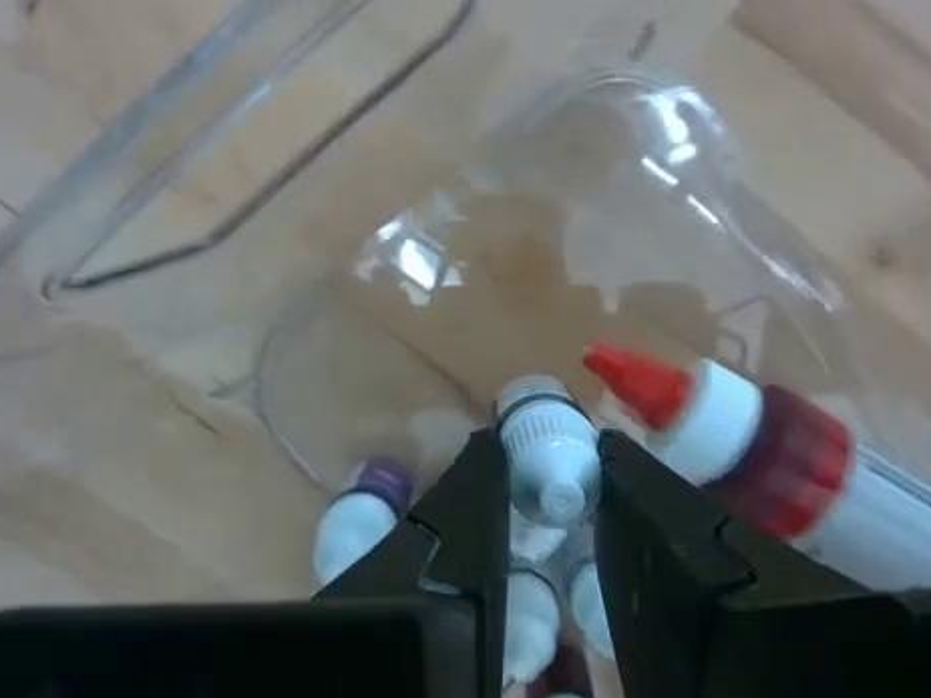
Measured across, the pointed red cap located at (648, 383) comes to 1.2 cm.
The image puts the red bottle located at (740, 439) at a depth of 14.8 cm.
At its longest, the pointed red cap located at (648, 383) measures roughly 2.6 cm.
The straight-line distance between the pointed red cap located at (648, 383) and the white-capped bottle located at (362, 517) is 7.3 cm.
